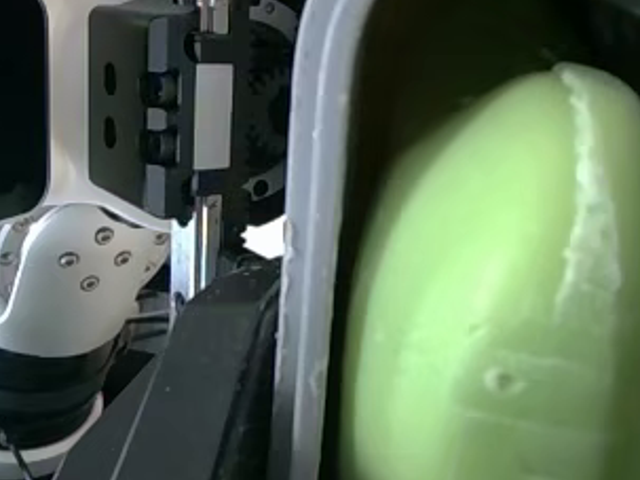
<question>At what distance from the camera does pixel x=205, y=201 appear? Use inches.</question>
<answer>6.1</answer>
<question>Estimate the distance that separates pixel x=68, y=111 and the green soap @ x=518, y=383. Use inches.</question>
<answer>4.8</answer>
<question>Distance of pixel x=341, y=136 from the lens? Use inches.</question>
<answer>2.4</answer>
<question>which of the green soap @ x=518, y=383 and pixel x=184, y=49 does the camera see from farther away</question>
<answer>pixel x=184, y=49</answer>
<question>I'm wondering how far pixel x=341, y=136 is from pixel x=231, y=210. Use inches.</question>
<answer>3.9</answer>
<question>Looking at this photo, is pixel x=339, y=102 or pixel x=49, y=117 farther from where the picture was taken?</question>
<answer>pixel x=49, y=117</answer>
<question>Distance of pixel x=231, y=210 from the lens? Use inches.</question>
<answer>6.2</answer>
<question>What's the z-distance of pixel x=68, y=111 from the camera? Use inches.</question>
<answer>6.2</answer>
